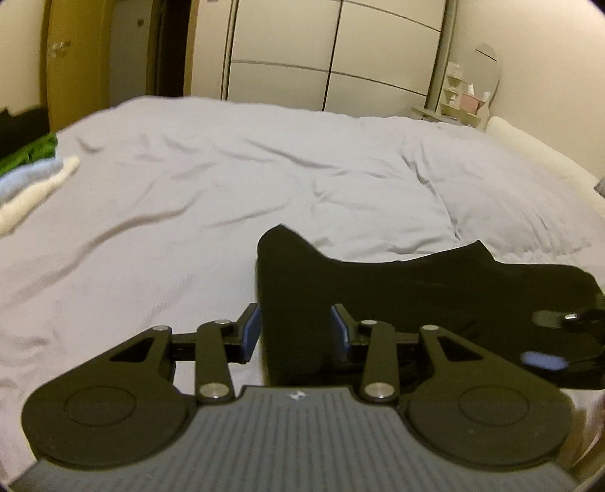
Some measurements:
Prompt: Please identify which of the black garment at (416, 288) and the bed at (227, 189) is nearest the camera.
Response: black garment

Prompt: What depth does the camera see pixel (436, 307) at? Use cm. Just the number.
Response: 26.5

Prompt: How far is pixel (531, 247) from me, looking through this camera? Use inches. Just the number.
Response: 17.6

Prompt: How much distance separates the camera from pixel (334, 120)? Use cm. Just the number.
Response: 103.7

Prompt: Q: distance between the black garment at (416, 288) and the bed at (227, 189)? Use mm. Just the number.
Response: 333

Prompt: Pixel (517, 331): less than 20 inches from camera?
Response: Yes

